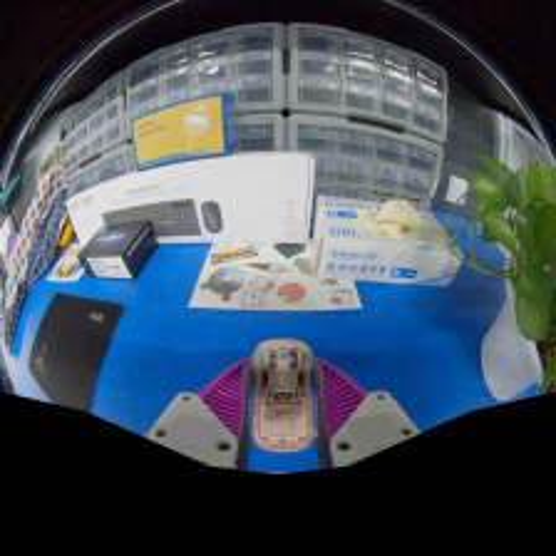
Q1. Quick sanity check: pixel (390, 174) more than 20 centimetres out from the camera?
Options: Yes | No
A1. Yes

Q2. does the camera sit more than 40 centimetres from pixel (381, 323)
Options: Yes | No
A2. No

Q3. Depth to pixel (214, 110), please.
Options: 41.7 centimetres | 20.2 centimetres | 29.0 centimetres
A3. 20.2 centimetres

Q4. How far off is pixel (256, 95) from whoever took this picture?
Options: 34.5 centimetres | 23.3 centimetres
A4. 23.3 centimetres

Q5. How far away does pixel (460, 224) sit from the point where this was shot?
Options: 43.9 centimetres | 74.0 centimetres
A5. 43.9 centimetres

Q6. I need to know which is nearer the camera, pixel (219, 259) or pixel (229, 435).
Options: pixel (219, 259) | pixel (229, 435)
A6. pixel (229, 435)

